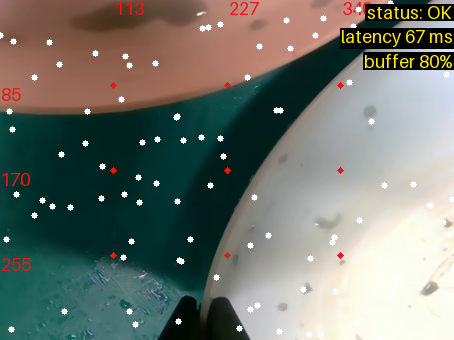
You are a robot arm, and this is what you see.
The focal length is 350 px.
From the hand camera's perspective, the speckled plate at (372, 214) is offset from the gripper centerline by 24 millimetres up.
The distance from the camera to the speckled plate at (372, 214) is 97 millimetres.
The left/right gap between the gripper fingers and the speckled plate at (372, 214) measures 49 millimetres to the right.
